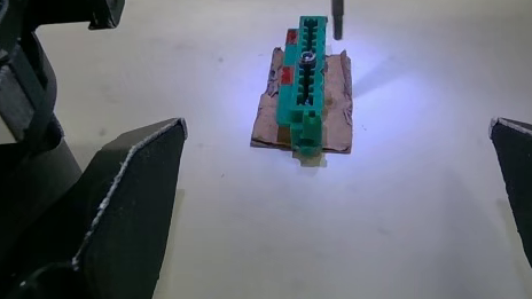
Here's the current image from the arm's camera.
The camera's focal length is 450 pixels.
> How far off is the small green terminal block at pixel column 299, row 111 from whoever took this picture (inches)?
4.7
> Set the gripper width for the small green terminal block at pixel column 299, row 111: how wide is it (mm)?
13
